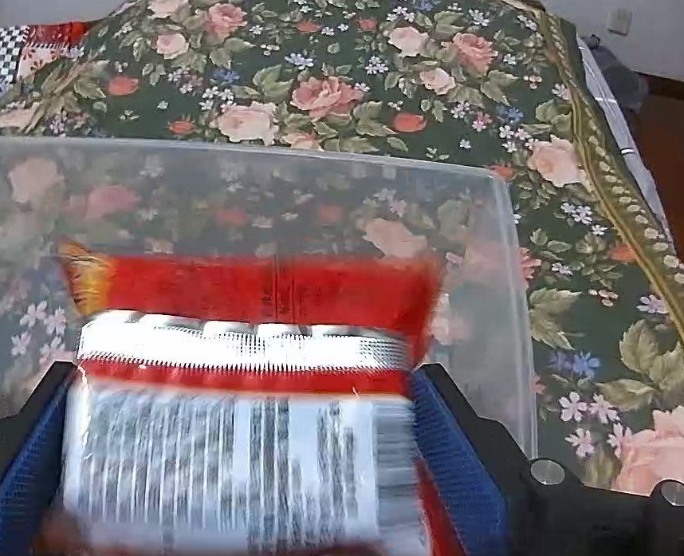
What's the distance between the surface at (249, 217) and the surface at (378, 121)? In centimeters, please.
About 22.6 centimeters apart.
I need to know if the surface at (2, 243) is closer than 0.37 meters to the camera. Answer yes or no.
yes
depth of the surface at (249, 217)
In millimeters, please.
The surface at (249, 217) sits about 205 millimeters away.
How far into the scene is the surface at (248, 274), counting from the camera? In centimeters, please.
I'd estimate 11.3 centimeters.
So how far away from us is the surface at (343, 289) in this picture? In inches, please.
It's about 4.5 inches away.
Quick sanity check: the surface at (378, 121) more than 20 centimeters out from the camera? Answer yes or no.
yes
